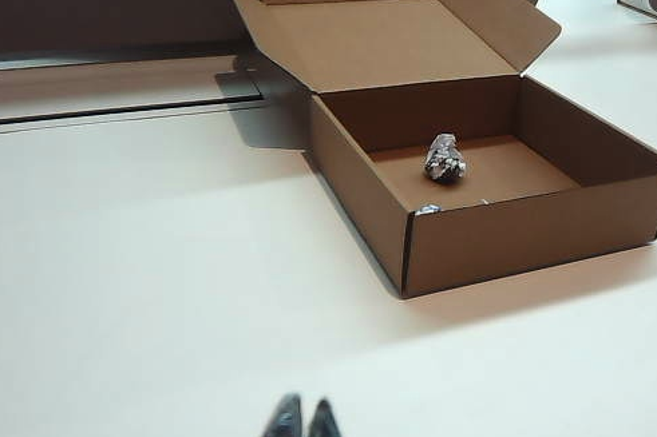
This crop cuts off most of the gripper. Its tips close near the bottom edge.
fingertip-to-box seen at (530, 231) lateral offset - Right 11 cm.
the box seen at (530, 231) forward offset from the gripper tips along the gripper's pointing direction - 26 cm.
